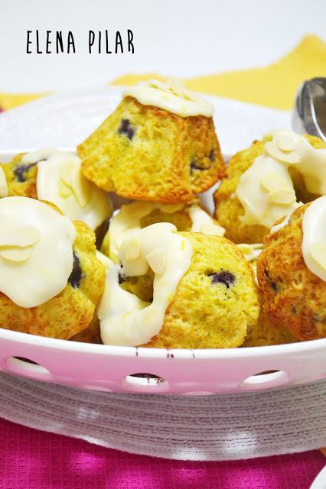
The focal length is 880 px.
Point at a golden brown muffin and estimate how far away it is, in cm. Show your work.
Location: (152, 154)
Endpoints: (77, 148), (223, 160)
Apparent size = √((223 - 77)² + (160 - 148)²) = 146 px
Physical size ≈ 6.6 cm
Depth = focal length × physical size / apparent size = 880 × 6.6 / 146 = 39.8 cm
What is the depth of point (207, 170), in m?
0.417
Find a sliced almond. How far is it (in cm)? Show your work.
Location: (80, 186)
Endpoints: (76, 166), (84, 206)
Apparent size = √((84 - 76)² + (206 - 166)²) = 41 px
Physical size ≈ 1.9 cm
Depth = focal length × physical size / apparent size = 880 × 1.9 / 41 = 40.8 cm
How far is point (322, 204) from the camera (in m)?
0.337
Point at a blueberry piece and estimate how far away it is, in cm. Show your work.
Location: (76, 273)
Endpoints: (74, 288), (76, 254)
Apparent size = √((76 - 74)² + (288 - 254)²) = 34 px
Physical size ≈ 1.3 cm
Depth = focal length × physical size / apparent size = 880 × 1.3 / 34 = 33.6 cm
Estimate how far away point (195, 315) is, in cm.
33.9
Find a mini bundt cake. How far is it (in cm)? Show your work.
Location: (177, 291)
Endpoints: (104, 293), (255, 291)
Apparent size = √((255 - 104)² + (293 - 291)²) = 151 px
Physical size ≈ 5.9 cm
Depth = focal length × physical size / apparent size = 880 × 5.9 / 151 = 34.4 cm
